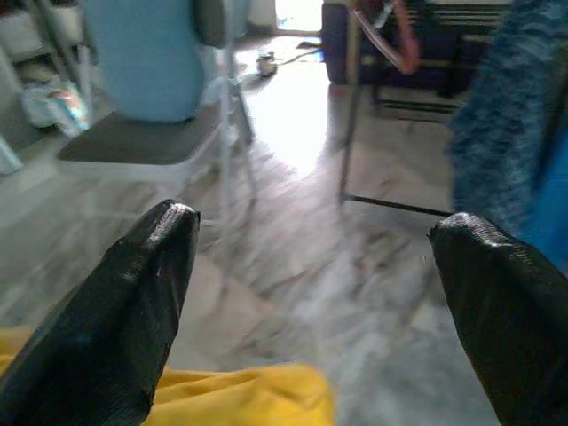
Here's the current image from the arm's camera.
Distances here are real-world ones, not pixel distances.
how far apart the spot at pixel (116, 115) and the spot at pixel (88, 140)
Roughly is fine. approx. 14 centimetres
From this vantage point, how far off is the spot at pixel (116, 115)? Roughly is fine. approx. 101 centimetres
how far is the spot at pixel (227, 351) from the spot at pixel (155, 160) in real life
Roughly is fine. approx. 49 centimetres
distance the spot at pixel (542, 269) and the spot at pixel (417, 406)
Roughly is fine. approx. 88 centimetres
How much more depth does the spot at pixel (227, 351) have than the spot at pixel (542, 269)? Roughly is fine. approx. 83 centimetres
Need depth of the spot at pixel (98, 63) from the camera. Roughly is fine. approx. 93 centimetres
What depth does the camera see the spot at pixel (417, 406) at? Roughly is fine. approx. 80 centimetres
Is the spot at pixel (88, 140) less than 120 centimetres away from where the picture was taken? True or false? true
